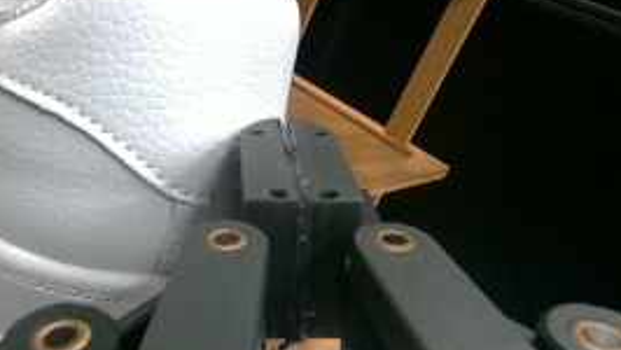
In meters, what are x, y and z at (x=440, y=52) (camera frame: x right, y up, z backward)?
(0.093, 0.090, -0.383)

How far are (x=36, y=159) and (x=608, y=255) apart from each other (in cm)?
121.0

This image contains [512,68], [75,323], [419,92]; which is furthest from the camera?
[512,68]

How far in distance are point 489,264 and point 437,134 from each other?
1.078 feet

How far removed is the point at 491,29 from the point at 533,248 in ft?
1.621

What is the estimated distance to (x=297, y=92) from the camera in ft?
1.430

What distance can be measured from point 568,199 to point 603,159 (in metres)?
0.103

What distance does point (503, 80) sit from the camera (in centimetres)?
117.2

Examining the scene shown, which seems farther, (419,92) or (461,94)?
(461,94)

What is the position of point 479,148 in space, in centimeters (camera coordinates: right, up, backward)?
(38.3, 6.2, -121.9)

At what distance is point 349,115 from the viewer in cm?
42.2

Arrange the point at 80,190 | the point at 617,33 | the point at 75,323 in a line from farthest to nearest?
1. the point at 617,33
2. the point at 80,190
3. the point at 75,323

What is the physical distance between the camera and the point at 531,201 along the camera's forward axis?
116.5cm

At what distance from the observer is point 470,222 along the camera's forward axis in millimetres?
1248

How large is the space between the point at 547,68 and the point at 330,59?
57.0 centimetres

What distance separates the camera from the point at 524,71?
3.760 ft

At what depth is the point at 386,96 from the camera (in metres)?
1.384

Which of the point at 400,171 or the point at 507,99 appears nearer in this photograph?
the point at 400,171

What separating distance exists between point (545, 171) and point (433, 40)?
2.836 ft

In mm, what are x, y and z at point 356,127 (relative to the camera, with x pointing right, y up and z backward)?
(34, 38, -408)

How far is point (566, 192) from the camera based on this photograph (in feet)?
3.689

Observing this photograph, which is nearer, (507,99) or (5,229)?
(5,229)

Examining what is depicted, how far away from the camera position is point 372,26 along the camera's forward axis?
4.536 ft
